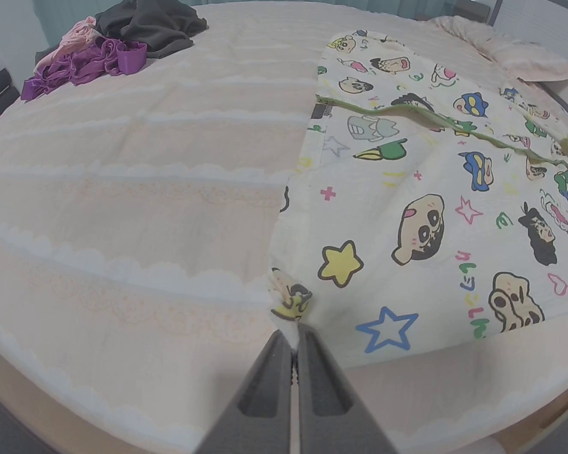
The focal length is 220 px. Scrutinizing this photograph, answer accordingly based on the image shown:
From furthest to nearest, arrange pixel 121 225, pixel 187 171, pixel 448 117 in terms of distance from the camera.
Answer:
1. pixel 448 117
2. pixel 187 171
3. pixel 121 225

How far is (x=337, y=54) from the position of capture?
0.875 feet

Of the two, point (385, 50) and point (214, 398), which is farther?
point (385, 50)

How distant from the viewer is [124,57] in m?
0.245

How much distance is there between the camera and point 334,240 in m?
0.109

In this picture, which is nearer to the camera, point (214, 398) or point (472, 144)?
point (214, 398)

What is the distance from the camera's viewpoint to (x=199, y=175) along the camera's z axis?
14.7 centimetres

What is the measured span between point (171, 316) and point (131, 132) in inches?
7.21

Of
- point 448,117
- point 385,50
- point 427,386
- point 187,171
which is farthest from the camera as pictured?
point 385,50

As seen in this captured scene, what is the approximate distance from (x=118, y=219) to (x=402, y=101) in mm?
265

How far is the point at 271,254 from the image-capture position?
0.112m

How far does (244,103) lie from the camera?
20.0cm

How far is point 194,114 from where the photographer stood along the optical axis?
0.192 metres

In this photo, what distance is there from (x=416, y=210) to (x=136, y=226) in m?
0.169

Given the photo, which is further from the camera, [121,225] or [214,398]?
[121,225]

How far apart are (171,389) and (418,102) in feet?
0.967

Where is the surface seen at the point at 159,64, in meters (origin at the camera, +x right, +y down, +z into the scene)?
(-0.211, -0.266, 0.284)

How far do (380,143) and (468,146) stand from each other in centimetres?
8.5

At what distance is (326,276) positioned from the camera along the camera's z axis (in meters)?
0.101

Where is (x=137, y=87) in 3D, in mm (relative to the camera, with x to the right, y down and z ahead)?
(-205, -190, 240)

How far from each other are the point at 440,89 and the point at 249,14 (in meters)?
0.665

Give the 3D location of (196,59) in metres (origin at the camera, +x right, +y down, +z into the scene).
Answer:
(-0.140, -0.261, 0.280)

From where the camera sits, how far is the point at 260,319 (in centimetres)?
9.9
